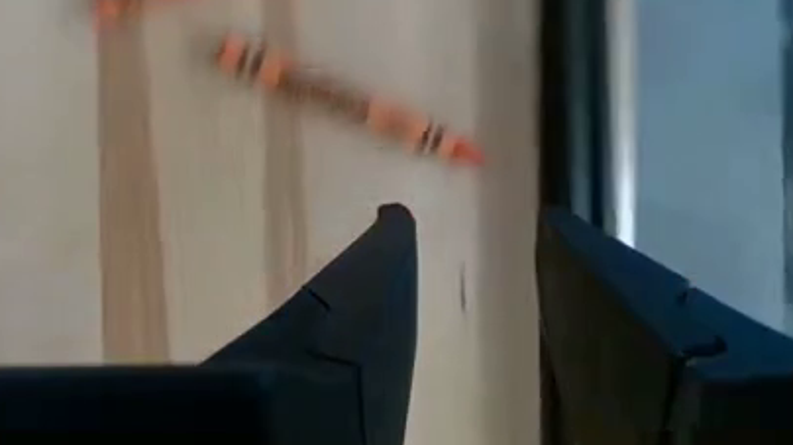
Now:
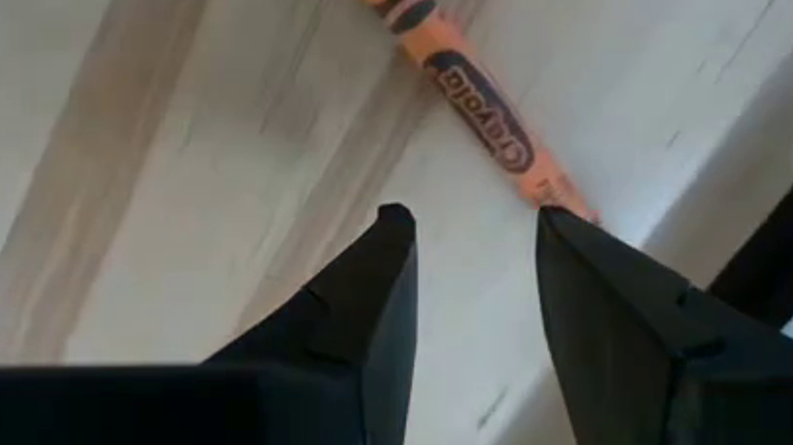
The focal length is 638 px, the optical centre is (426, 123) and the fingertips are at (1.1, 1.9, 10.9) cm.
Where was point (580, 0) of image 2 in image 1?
[342, 12]
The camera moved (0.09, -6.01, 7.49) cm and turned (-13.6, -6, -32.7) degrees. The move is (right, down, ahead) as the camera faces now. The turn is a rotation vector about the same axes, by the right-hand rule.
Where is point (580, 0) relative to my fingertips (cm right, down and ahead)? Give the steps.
Same point in image 1: (342, 12)
Lens distortion: small
With the camera's turn undone = (342, 12) rotated by (13.6, 6, 32.7) degrees = (525, -157)
Parallax in y = -157 - 0 = -157 px
Pixels from centre = -157 - 123 = -280 px
Depth = (focal length * move down - pixels from centre * move ahead) / parallax = (638 * (-6.01) - (-280) * 7.49) / (-157) = (-3834.38 - (-2097.2)) / (-157) = -1737.18 / (-157) = 11.1 cm
Right of the camera = (x - centre x) * depth / focal length = (580 - 426) * 11.1 / 638 = 2.7 cm
Down from the camera = (y - centre y) * depth / focal length = (0 - 123) * 11.1 / 638 = -2.1 cm
Offset = (right, down, depth) - fingertips = (2.7, -2.1, 11.1) - (1.1, 1.9, 10.9) = (1.6, -4.0, 0.2) cm
Between the fingers? no
